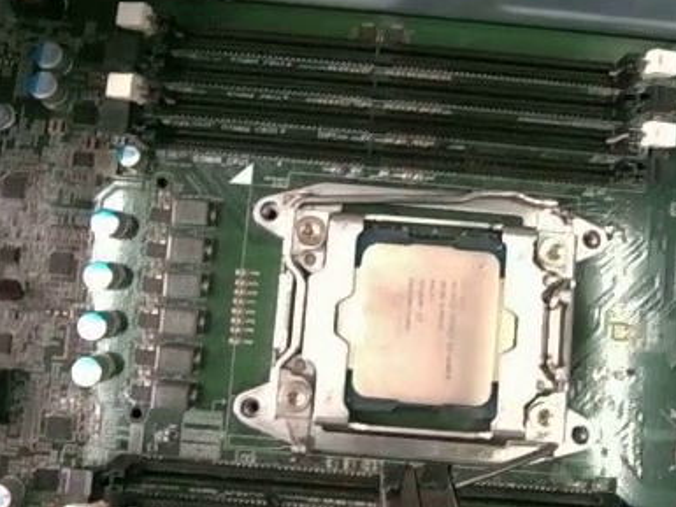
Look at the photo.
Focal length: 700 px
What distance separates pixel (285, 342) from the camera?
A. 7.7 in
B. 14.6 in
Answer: A
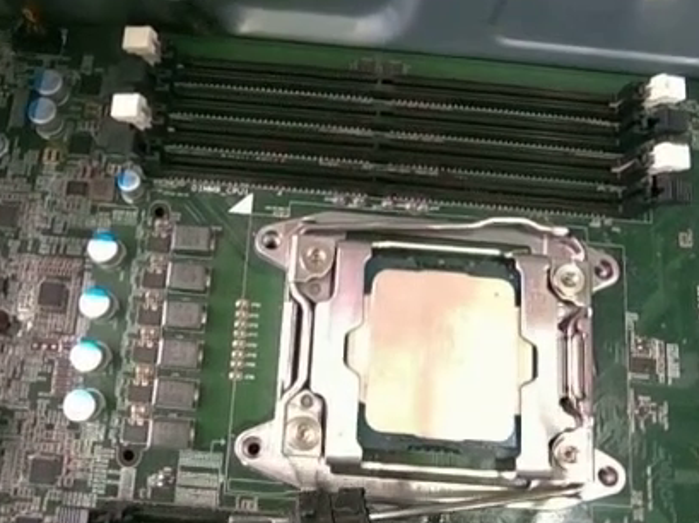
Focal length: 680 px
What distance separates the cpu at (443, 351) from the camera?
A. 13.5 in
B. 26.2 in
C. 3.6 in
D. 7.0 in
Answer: D
